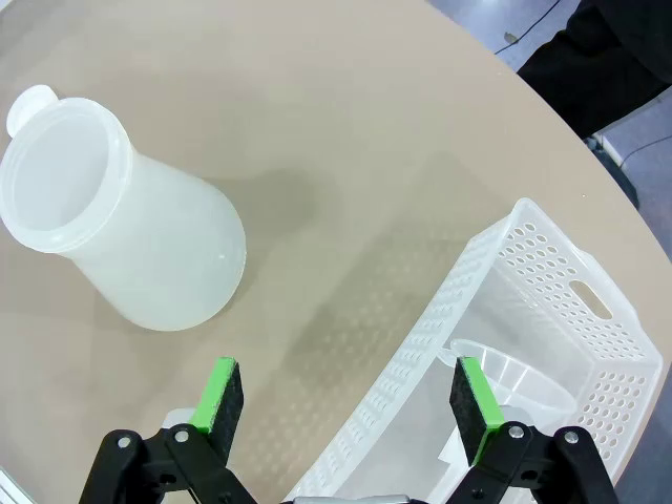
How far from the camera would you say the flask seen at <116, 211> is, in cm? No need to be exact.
Roughly 10 cm.
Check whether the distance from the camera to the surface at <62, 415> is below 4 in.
no
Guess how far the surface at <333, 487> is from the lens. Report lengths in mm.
Estimated at 180 mm.
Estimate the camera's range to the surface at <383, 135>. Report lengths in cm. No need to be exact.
I'd estimate 29 cm.
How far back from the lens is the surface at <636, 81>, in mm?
Maybe 530 mm.
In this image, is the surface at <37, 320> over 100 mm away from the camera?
yes
